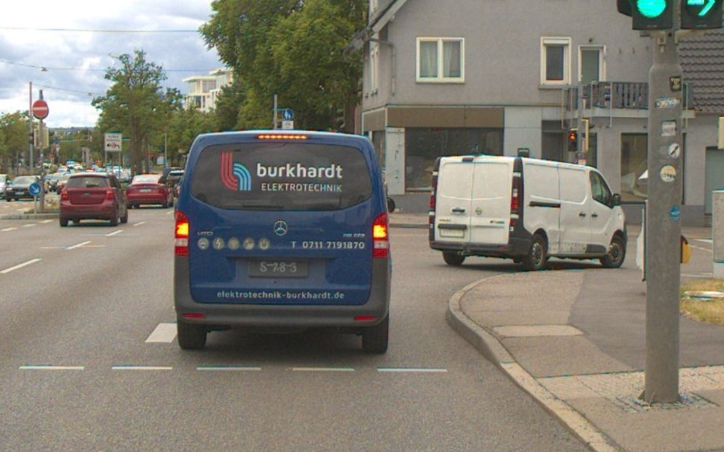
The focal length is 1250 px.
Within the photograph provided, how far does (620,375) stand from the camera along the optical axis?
31.4 ft

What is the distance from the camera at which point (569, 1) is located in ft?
144

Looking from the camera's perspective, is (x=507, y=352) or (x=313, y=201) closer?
(x=313, y=201)

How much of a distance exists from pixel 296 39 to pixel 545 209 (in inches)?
1455

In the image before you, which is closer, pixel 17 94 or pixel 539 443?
pixel 539 443

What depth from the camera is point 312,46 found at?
2261 inches

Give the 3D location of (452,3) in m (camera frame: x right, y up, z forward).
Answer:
(3.14, 7.41, 43.58)

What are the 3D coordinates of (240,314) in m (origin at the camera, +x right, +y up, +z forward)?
(-0.96, -0.67, 9.88)

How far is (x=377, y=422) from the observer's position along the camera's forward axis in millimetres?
8049

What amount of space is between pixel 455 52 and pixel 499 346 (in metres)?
33.7

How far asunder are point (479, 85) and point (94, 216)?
595 inches

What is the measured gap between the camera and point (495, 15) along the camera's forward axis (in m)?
43.7

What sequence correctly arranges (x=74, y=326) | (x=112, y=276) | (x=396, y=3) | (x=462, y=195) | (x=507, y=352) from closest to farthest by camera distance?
(x=507, y=352) < (x=74, y=326) < (x=112, y=276) < (x=462, y=195) < (x=396, y=3)

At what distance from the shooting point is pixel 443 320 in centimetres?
1396

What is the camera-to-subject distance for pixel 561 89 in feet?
144

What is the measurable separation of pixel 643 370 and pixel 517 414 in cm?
179

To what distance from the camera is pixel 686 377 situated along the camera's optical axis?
9.41 metres

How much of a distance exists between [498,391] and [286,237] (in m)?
2.03

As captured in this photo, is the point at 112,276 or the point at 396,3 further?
the point at 396,3

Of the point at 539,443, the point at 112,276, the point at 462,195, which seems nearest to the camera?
the point at 539,443

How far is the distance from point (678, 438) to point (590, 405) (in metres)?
1.14

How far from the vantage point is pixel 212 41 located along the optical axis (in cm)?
6238

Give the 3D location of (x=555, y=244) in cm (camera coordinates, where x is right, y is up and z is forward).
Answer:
(352, -32, 2301)
